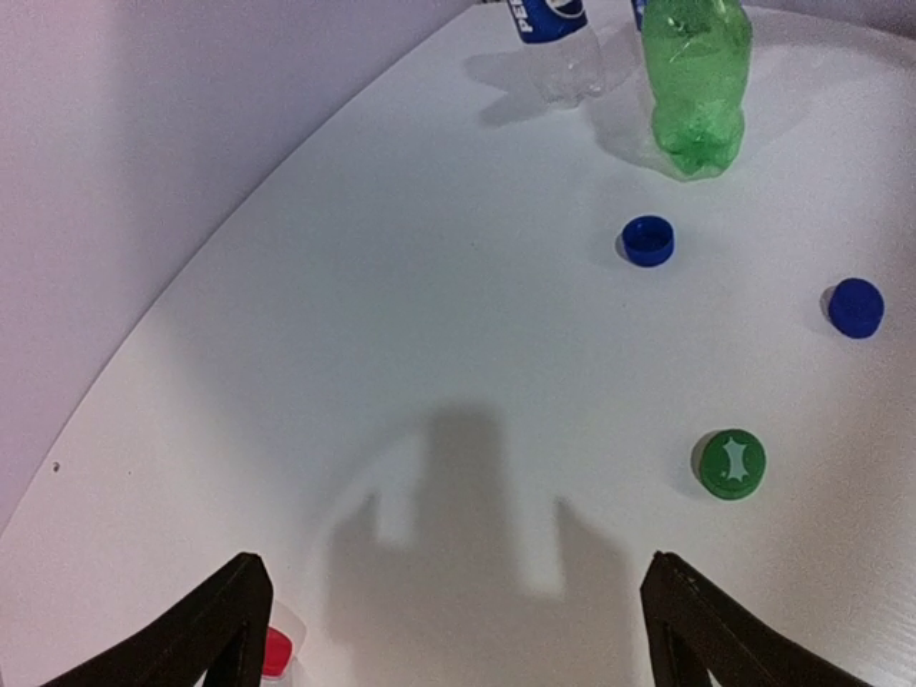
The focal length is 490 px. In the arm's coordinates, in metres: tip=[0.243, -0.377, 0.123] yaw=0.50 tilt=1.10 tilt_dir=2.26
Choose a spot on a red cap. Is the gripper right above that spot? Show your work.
Red cap: at (278, 651)
Where the gripper would land: (551, 615)
Gap right in the image: about -0.127 m
Gap up in the image: about -0.023 m
Image right, in the arm's axes = (cos(yaw), sin(yaw)) = (cos(0.50), sin(0.50)) = (0.878, 0.479)
Image up, in the arm's axes = (-sin(yaw), cos(yaw)) = (-0.479, 0.878)
Move = gap right * image right + gap up * image up = -0.127 * (0.878, 0.479) + (-0.023) * (-0.479, 0.878) = (-0.100, -0.081) m
New position = tip + move = (0.243, -0.377) + (-0.100, -0.081) = (0.143, -0.458) m
Distance to move = sqrt((-0.100)^2 + (-0.081)^2) = 0.129 m
Lined up (within 0.02 m)? 0.129 >= 0.02, so no
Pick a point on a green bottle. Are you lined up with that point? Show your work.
Green bottle: at (694, 39)
Where the gripper would land: (551, 615)
Gap right in the image: about 0.129 m
Gap up in the image: about 0.235 m
Image right, in the arm's axes = (cos(yaw), sin(yaw)) = (cos(0.50), sin(0.50)) = (0.878, 0.479)
Image up, in the arm's axes = (-sin(yaw), cos(yaw)) = (-0.479, 0.878)
Move = gap right * image right + gap up * image up = 0.129 * (0.878, 0.479) + 0.235 * (-0.479, 0.878) = (0.001, 0.268) m
New position = tip + move = (0.243, -0.377) + (0.001, 0.268) = (0.244, -0.109) m
Distance to move = sqrt(0.001^2 + 0.268^2) = 0.268 m
Lined up (within 0.02 m)? 0.268 >= 0.02, so no
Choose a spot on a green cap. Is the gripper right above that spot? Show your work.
Green cap: at (733, 464)
Where the gripper would land: (551, 615)
Gap right in the image: about 0.085 m
Gap up in the image: about 0.049 m
Image right, in the arm's axes = (cos(yaw), sin(yaw)) = (cos(0.50), sin(0.50)) = (0.878, 0.479)
Image up, in the arm's axes = (-sin(yaw), cos(yaw)) = (-0.479, 0.878)
Move = gap right * image right + gap up * image up = 0.085 * (0.878, 0.479) + 0.049 * (-0.479, 0.878) = (0.051, 0.084) m
New position = tip + move = (0.243, -0.377) + (0.051, 0.084) = (0.294, -0.293) m
Distance to move = sqrt(0.051^2 + 0.084^2) = 0.098 m
Lined up (within 0.02 m)? 0.098 >= 0.02, so no
